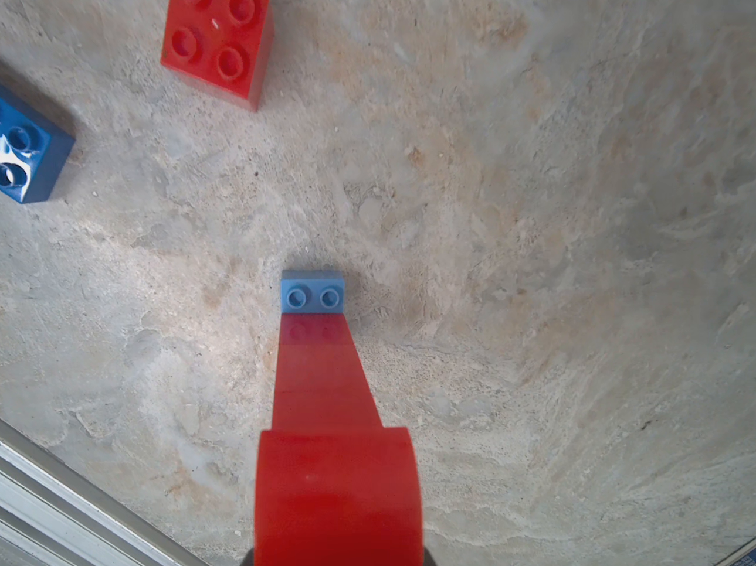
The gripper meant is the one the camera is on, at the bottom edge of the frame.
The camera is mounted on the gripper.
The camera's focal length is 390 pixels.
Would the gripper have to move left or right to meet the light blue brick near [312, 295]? left
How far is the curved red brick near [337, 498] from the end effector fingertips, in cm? approximately 3.1 centimeters
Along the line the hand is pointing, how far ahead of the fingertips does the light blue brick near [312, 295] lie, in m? approximately 0.121 meters
